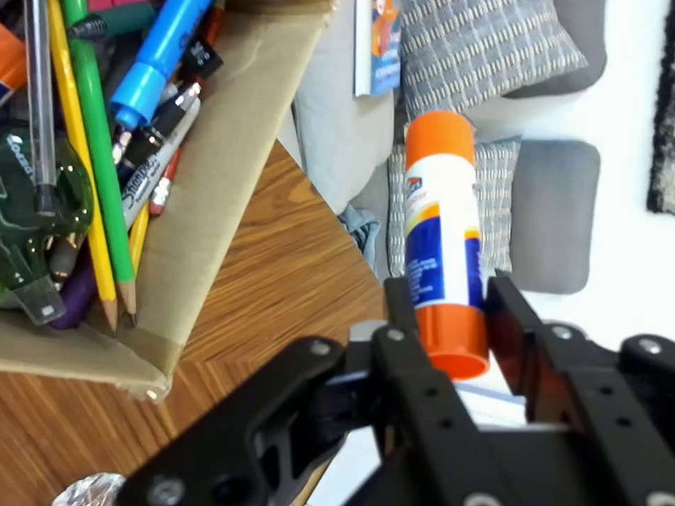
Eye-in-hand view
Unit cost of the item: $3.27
depth check: the spot at pixel 380,98 beyond the spot at pixel 55,102? Answer yes or no.
yes

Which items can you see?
I can see a glue stick, pencils, pens, markers, a cardboard box, cushions and a piece of crumpled foil-like material.

Guess how far the glue stick at 442,211 is from the lens.
approx. 17.5 cm

The spot at pixel 117,44 closer than 10 cm to the lens? Answer yes or no.
no

Say the depth of the spot at pixel 29,94.
approx. 19.8 cm

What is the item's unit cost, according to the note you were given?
$3.27

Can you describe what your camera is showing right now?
A black gripper holds a glue stick with an orange cap and base, beside a cardboard box of pens and pencils on a wooden surface, with patterned cushions in the background.

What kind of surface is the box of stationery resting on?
It rests on a brown wood-grain surface.

